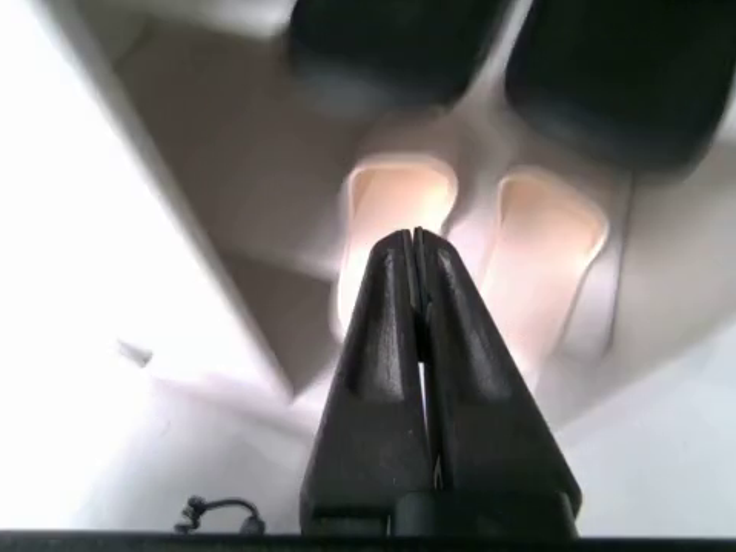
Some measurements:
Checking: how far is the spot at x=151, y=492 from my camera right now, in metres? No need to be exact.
Maybe 0.62 m.
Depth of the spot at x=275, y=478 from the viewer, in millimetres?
Close to 605 mm.
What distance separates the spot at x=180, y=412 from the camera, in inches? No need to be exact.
The depth is 26 in.
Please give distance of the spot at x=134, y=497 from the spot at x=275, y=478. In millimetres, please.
roughly 178 mm
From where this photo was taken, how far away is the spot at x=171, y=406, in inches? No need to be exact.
Roughly 26 in from the viewpoint.
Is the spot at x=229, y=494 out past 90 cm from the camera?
No
